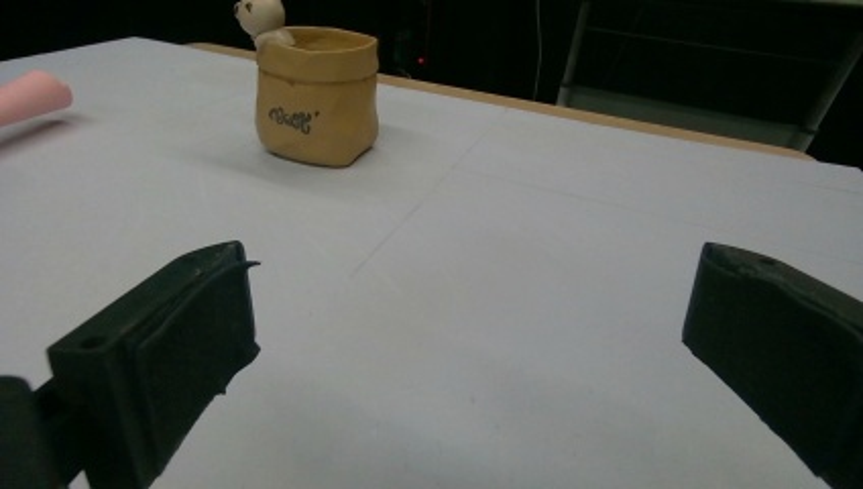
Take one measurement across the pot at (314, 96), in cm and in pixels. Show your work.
Real size ≈ 7.6 cm
Edge pixels: (257, 83), (375, 83)
Apparent size = 375 − 257 = 118 px
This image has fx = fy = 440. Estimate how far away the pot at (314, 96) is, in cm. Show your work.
Distance = focal length × real size ÷ apparent size = 440 × 7.6 ÷ 118 = 28.3 cm
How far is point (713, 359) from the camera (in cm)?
8.4
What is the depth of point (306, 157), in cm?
30.0
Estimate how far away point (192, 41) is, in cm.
132.7
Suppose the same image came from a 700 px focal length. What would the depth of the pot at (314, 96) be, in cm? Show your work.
Distance = focal length × real size ÷ apparent size = 700 × 7.6 ÷ 118 = 45.1 cm
